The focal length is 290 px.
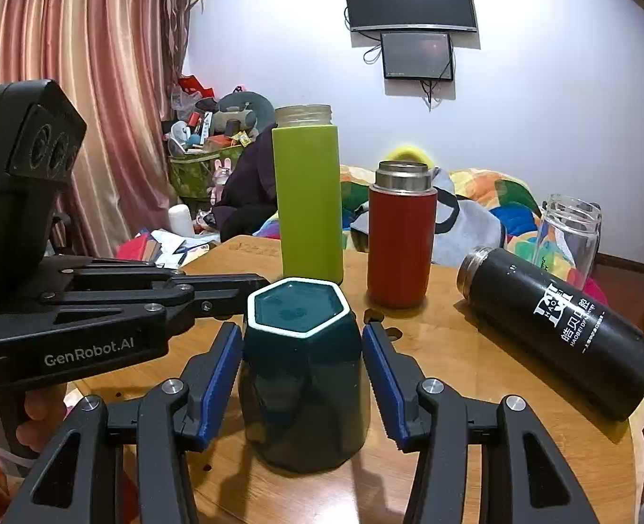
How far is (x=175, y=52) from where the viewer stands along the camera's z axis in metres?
1.622

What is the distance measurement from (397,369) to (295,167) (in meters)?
0.205

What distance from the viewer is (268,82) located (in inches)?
67.54

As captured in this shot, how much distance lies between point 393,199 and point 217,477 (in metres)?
0.228

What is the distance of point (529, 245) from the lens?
512mm

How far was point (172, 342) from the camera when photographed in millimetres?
226

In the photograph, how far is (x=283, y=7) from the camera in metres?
1.380

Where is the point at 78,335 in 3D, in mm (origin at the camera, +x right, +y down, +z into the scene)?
(-78, 24, 68)

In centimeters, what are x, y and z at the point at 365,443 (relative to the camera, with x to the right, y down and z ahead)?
(2.7, 10.5, 14.6)

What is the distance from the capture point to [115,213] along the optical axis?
4.805ft

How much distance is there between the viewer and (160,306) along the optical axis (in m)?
0.096

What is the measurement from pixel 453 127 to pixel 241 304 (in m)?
1.734

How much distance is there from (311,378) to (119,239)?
6.279 ft

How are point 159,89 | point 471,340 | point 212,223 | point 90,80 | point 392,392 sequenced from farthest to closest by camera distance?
point 159,89 → point 90,80 → point 212,223 → point 471,340 → point 392,392

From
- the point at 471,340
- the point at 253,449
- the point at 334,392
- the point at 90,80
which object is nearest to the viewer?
the point at 334,392

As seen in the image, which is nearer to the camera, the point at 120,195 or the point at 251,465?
the point at 251,465

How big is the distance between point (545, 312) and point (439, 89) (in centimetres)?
165.2

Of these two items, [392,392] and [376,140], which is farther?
[376,140]

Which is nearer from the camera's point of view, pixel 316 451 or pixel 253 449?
pixel 316 451

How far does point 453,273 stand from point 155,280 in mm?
306

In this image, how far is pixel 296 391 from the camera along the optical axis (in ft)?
0.349

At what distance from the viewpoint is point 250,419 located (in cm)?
12.7

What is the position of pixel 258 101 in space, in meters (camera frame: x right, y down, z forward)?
(-0.407, -1.074, 1.717)
